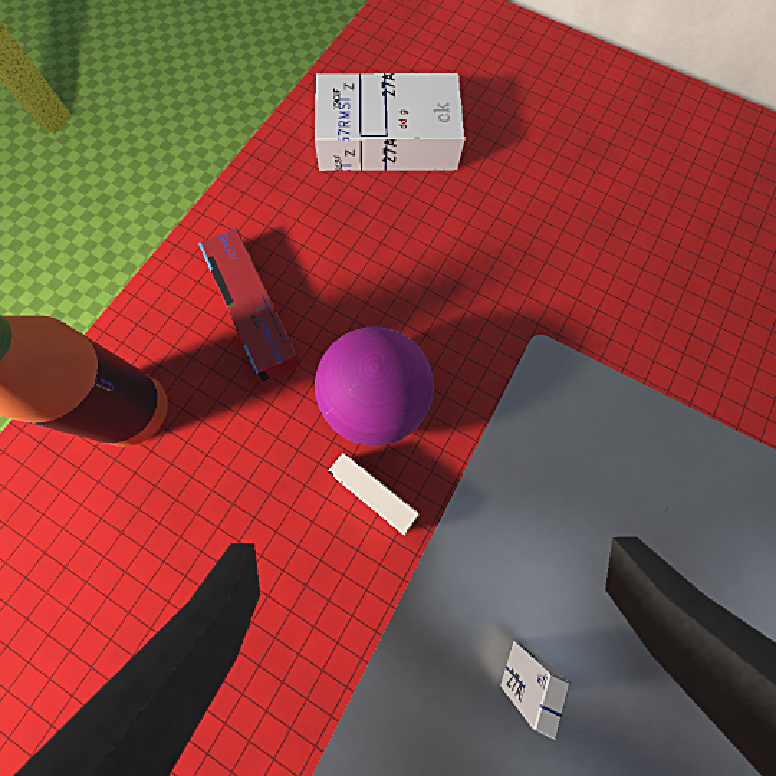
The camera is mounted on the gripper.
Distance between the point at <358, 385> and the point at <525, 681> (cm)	17.7
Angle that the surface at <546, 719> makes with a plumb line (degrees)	89
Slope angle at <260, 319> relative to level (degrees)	0
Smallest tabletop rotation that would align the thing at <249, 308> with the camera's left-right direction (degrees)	63
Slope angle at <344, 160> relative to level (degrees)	90
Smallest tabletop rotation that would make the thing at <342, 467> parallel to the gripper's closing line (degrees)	39
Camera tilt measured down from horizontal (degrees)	74
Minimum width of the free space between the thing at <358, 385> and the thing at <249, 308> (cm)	2.4
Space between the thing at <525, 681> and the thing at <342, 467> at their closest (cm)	9.0
